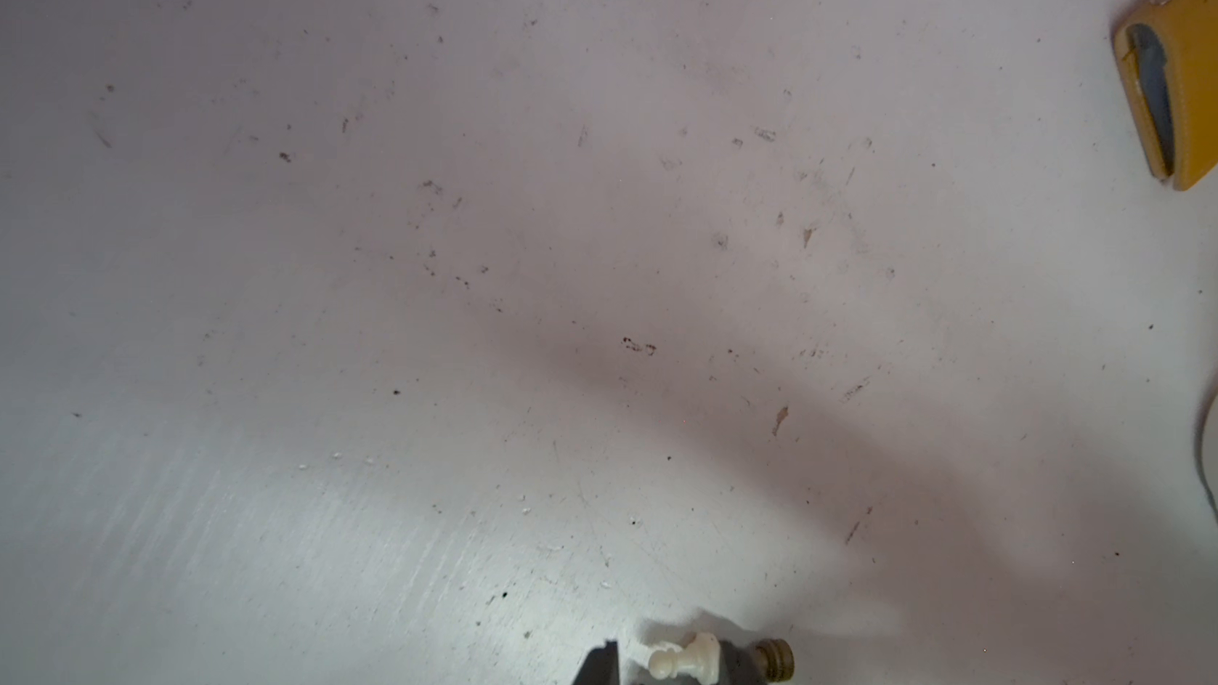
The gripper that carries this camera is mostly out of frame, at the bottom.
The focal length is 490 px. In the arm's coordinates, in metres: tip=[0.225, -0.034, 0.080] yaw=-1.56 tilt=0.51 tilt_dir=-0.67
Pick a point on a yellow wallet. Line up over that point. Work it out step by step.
Yellow wallet: pixel (1211, 43)
Where the gripper would land: (594, 549)
Gap right in the image ≈ 0.269 m
Gap up in the image ≈ 0.186 m
Image right, in the arm's axes = (cos(yaw), sin(yaw)) = (cos(-1.56), sin(-1.56)) = (0.011, -1.000)
Image up, in the arm's axes = (-sin(yaw), cos(yaw)) = (1.000, 0.011)
Move = gap right × image right + gap up × image up = 0.269 × (0.011, -1.000) + 0.186 × (1.000, 0.011) = (0.189, -0.267) m
Target = tip + move = (0.225, -0.034) + (0.189, -0.267) = (0.414, -0.301) m
Distance to move = √(0.189² + (-0.267)²) = 0.327 m
Already lined up (within 0.02 m)? 0.327 ≥ 0.02, so no
